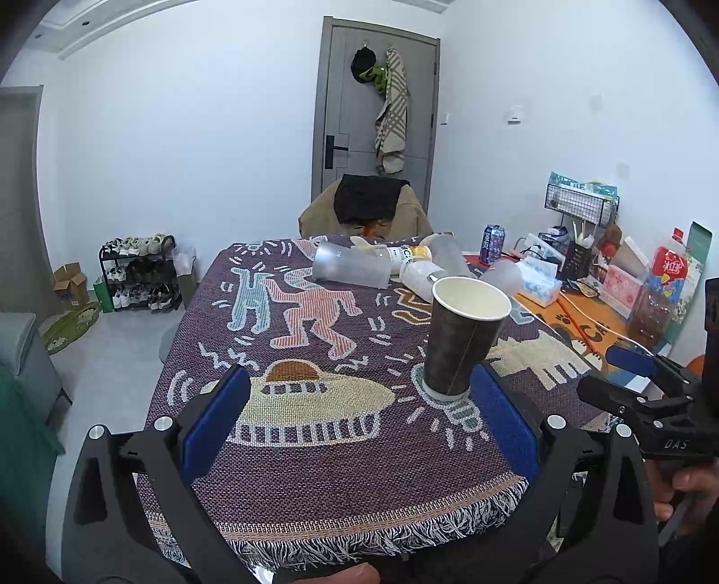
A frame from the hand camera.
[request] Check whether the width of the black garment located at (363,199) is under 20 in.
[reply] Yes
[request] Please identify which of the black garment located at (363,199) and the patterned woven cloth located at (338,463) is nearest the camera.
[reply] The patterned woven cloth
